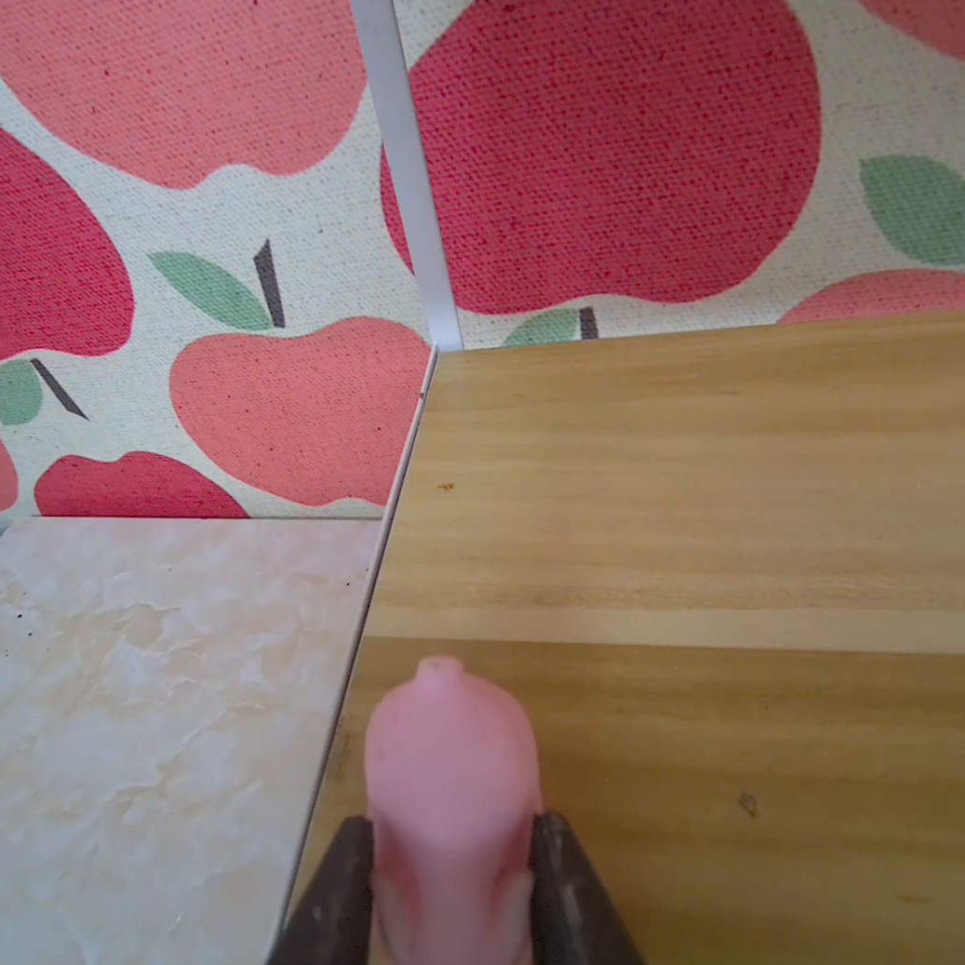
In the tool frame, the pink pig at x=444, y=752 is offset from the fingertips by 0 mm to the right, 18 mm up and 1 mm forward.
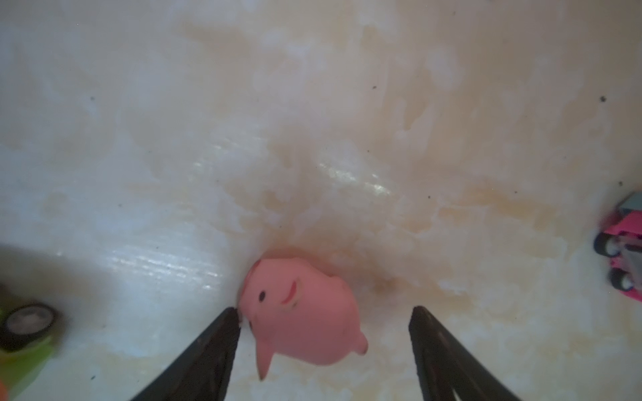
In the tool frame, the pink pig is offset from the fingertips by 8 mm to the left, 17 mm up and 8 mm back.
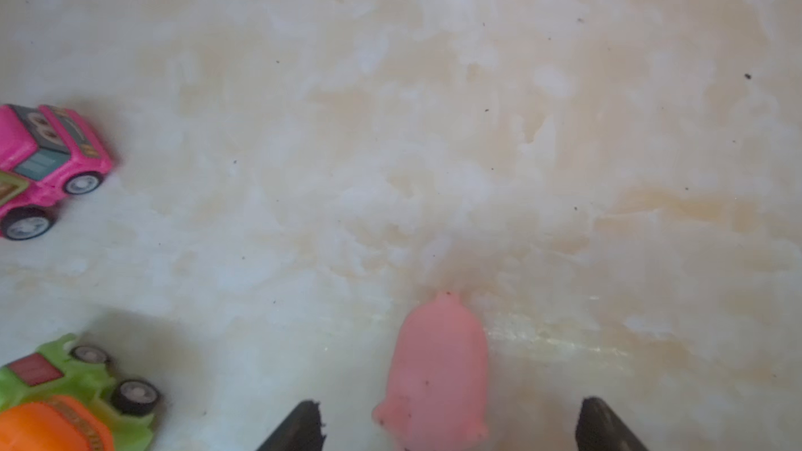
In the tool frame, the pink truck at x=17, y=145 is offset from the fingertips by 138 mm to the left, 47 mm up and 58 mm forward.
